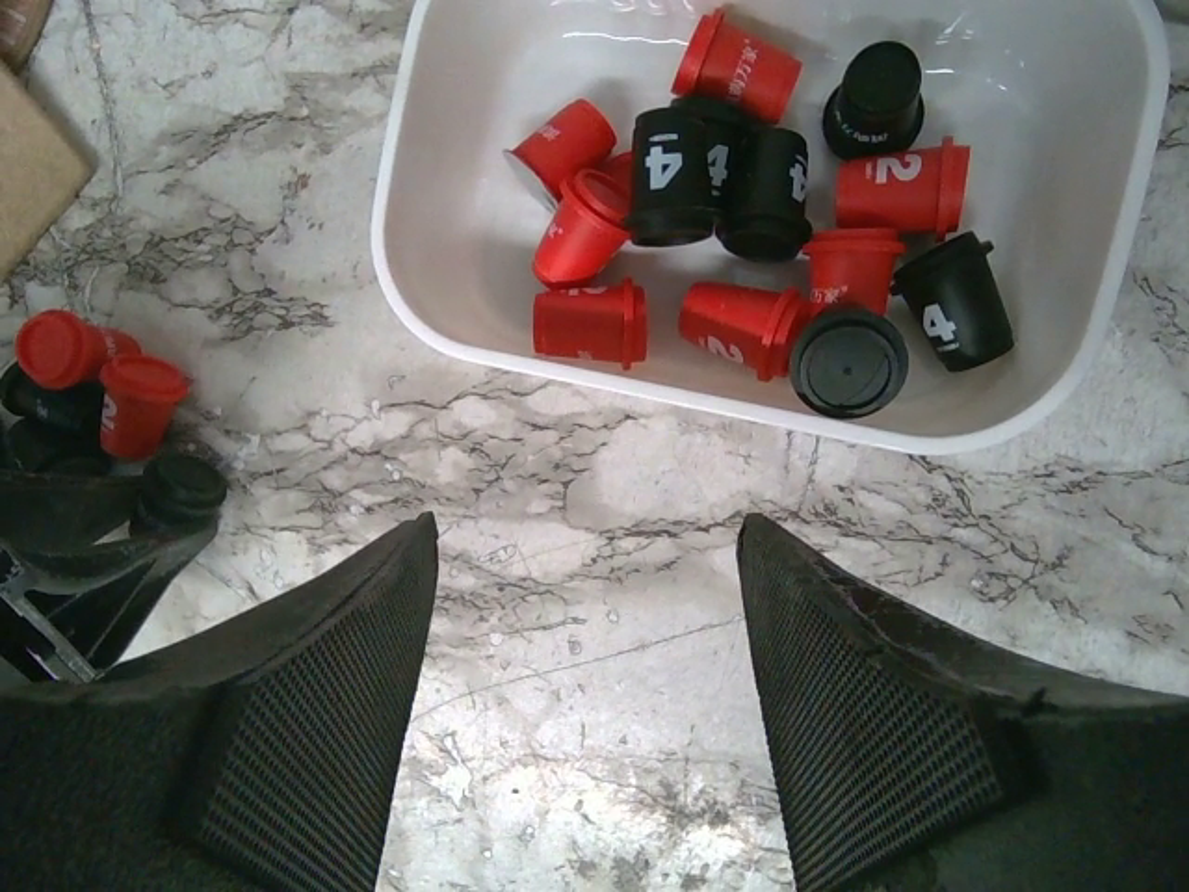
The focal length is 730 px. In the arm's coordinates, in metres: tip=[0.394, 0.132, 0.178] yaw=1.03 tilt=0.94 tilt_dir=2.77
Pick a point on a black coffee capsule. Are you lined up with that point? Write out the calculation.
Black coffee capsule: pixel (948, 287)
Going straight down, the gripper lands at: (670, 510)
Offset right in the picture ≈ 0.103 m
Offset up in the picture ≈ 0.079 m
Picture right, in the arm's axes = (cos(yaw), sin(yaw)) = (cos(1.03), sin(1.03)) = (0.515, 0.857)
Picture up, in the arm's axes = (-sin(yaw), cos(yaw)) = (-0.857, 0.515)
Move = offset right * picture right + offset up * picture up = 0.103 * (0.515, 0.857) + 0.079 * (-0.857, 0.515) = (-0.015, 0.129) m
Target = tip + move = (0.394, 0.132) + (-0.015, 0.129) = (0.379, 0.261) m
Length of the move = sqrt((-0.015)^2 + 0.129^2) = 0.130 m
Lined up (within 0.02 m)? 0.130 >= 0.02, so no
